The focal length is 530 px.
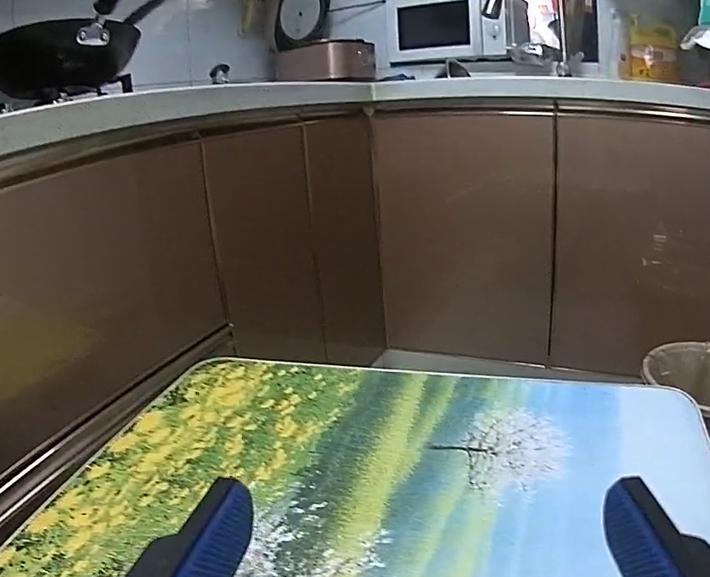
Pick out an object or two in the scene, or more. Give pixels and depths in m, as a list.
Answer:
- small table (403, 534): 0.349 m

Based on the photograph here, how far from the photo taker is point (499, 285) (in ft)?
4.113

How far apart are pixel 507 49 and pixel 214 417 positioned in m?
1.437

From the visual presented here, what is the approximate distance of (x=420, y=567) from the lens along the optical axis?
31.7 cm

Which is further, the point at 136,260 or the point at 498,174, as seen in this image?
the point at 498,174

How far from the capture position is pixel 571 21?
1397 mm

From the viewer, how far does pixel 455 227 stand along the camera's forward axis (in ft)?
4.120

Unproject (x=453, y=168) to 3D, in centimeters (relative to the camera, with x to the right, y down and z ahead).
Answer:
(22.6, -28.5, 121.1)

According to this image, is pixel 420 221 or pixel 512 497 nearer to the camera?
pixel 512 497

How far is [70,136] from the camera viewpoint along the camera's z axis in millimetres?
548

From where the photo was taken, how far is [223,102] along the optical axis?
2.579ft

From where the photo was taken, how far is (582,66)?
1452mm

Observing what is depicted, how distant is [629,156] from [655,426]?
2.612 ft

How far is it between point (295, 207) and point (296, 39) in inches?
37.33

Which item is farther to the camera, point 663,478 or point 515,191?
point 515,191

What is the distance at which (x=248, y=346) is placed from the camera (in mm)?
920

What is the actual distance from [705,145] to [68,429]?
4.092 ft

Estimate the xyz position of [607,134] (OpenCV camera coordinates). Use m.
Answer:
(0.531, -0.345, 1.020)
